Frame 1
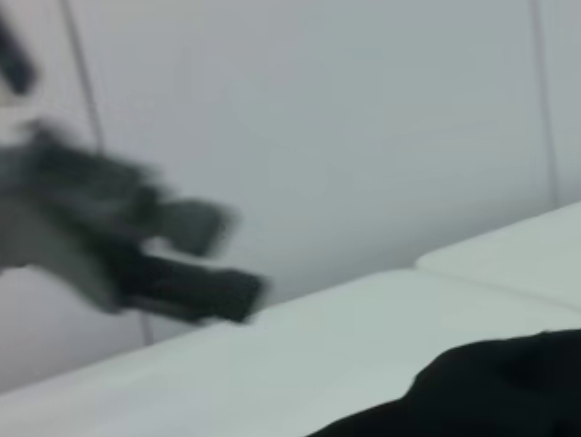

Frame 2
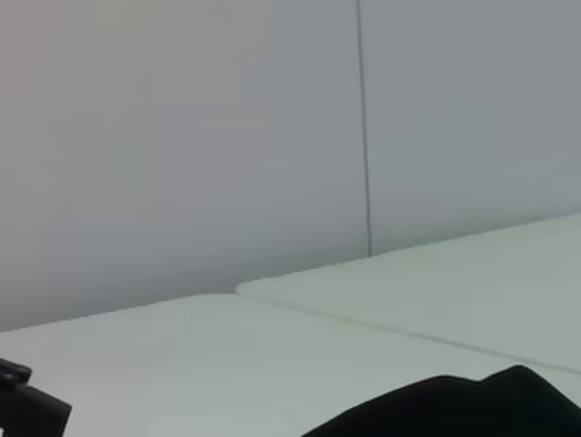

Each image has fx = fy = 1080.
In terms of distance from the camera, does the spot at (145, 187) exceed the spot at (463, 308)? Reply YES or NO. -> YES
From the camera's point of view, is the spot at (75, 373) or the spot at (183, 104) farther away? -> The spot at (183, 104)
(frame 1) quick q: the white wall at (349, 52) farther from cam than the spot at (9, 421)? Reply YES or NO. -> YES
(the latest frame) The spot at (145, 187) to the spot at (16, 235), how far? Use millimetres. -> 109 millimeters
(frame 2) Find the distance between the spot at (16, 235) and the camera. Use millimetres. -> 849 millimeters
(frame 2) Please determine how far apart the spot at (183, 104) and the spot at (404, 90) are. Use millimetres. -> 228 millimeters
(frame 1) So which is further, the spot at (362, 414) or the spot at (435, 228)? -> The spot at (435, 228)
